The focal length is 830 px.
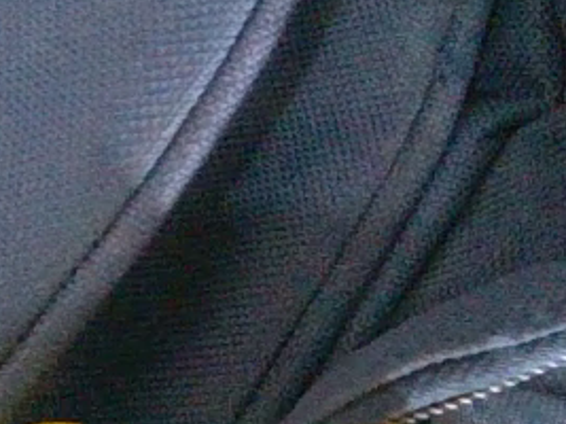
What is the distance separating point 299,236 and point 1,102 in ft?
0.116

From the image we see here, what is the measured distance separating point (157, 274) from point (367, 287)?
0.93 inches

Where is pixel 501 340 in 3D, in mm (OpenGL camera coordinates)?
(21, -12, -83)

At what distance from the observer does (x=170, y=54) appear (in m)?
0.084

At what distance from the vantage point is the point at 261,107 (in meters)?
0.093

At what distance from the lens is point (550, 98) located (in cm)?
9.8

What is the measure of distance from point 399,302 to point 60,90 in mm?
45

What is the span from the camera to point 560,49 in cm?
9.7

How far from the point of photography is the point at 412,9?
3.81 inches

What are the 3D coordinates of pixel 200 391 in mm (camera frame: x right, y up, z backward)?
(-9, -20, -92)

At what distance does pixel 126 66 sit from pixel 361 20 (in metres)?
0.028

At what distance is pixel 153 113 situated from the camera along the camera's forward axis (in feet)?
0.275

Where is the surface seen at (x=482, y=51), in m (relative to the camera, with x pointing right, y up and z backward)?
(0.023, 0.019, -0.100)

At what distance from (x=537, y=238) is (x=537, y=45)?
2.2cm

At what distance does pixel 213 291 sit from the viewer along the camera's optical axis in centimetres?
9.4

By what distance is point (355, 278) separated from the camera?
3.69 inches

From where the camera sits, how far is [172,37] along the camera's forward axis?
85 mm
